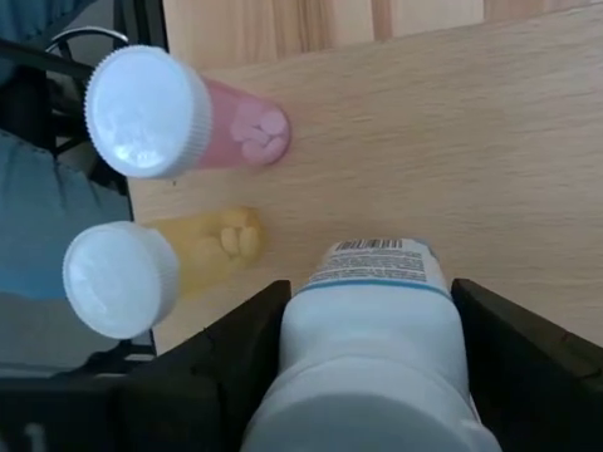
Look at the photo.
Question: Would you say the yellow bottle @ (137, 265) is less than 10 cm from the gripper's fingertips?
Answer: yes

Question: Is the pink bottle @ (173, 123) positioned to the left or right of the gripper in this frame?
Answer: Left, I think.

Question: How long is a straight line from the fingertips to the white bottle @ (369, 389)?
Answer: 51 mm in a straight line.

